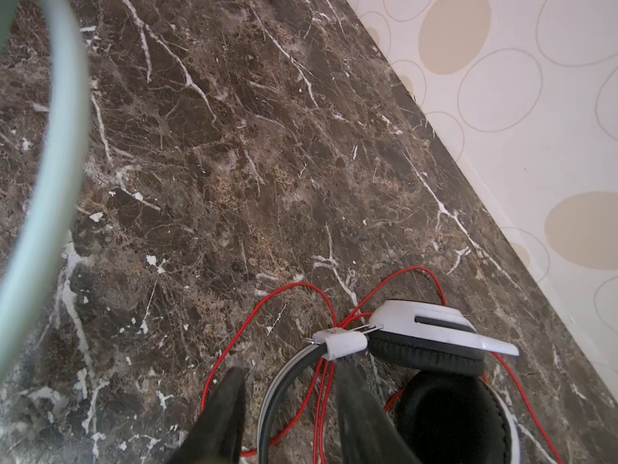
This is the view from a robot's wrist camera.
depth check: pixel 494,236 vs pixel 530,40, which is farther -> pixel 494,236
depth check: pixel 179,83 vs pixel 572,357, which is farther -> pixel 572,357
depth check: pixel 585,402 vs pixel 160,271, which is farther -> pixel 585,402
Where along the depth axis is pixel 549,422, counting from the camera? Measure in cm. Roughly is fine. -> 36
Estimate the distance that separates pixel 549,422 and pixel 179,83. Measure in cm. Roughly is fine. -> 62
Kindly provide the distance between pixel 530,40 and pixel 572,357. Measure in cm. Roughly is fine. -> 43
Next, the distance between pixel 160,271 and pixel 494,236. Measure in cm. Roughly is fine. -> 48
